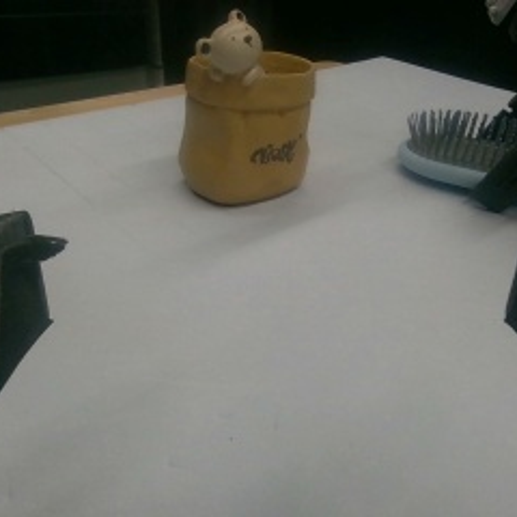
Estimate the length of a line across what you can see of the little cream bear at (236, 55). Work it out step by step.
Actual span ≈ 4.0 cm
Edge pixels: (215, 30), (255, 78)
Span in pixels = √((255 − 215)² + (78 − 30)²) = 62 px
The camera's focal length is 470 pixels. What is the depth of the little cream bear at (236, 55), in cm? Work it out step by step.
Depth = focal length × actual span ÷ span in pixels = 470 × 4.0 ÷ 62 = 30.3 cm
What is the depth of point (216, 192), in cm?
37.4
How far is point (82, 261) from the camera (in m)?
0.311
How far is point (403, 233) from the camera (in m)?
0.360
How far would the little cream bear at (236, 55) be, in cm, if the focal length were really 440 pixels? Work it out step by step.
Depth = focal length × actual span ÷ span in pixels = 440 × 4.0 ÷ 62 = 28.4 cm
